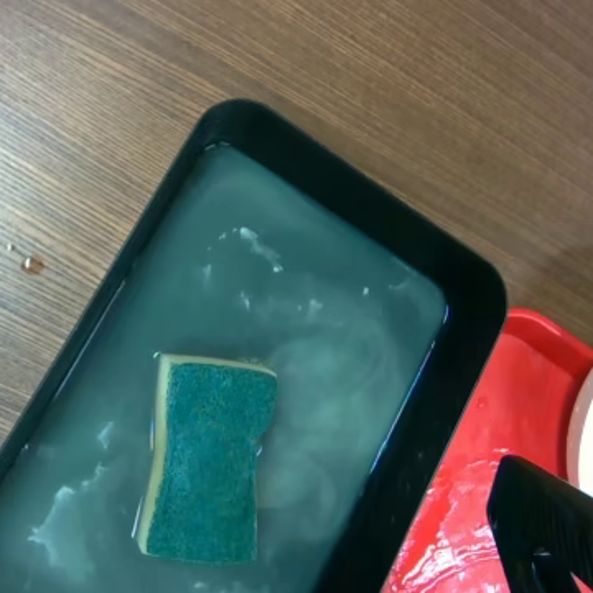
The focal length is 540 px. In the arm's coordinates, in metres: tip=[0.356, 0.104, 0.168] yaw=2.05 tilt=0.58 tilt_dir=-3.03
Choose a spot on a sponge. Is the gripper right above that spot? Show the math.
Sponge: at (214, 402)
Where the gripper would land: (141, 391)
Gap right in the picture ≈ 0.032 m
Gap up in the picture ≈ -0.003 m
Picture right, in the arm's axes = (cos(yaw), sin(yaw)) = (cos(2.05), sin(2.05)) = (-0.461, 0.887)
Picture up, in the arm's axes = (-sin(yaw), cos(yaw)) = (-0.887, -0.461)
Move = gap right × picture right + gap up × picture up = 0.032 × (-0.461, 0.887) + (-0.003) × (-0.887, -0.461) = (-0.012, 0.030) m
New position = tip + move = (0.356, 0.104) + (-0.012, 0.030) = (0.344, 0.134) m
Distance to move = √((-0.012)² + 0.030²) = 0.032 m
Lined up (within 0.02 m)? 0.032 ≥ 0.02, so no
